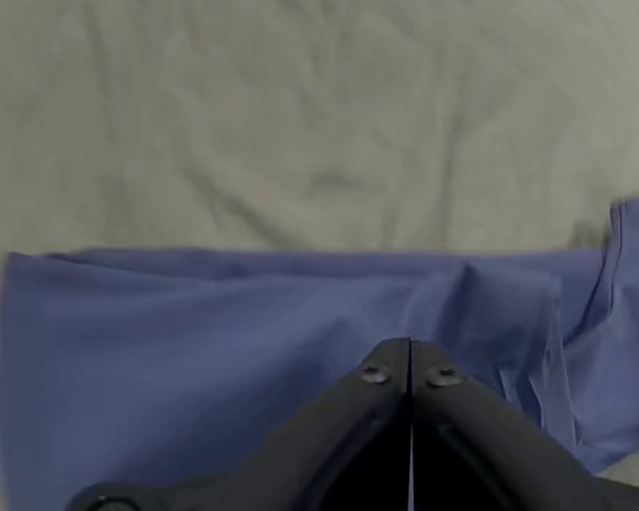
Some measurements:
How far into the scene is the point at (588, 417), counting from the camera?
Somewhere near 18.0 centimeters.

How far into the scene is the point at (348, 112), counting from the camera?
Somewhere near 20.9 centimeters.

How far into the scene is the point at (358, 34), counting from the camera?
Somewhere near 22.5 centimeters.

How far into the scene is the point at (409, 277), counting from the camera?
Somewhere near 18.3 centimeters.

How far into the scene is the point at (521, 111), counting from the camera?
Somewhere near 23.8 centimeters.

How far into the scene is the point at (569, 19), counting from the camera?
Somewhere near 28.8 centimeters.

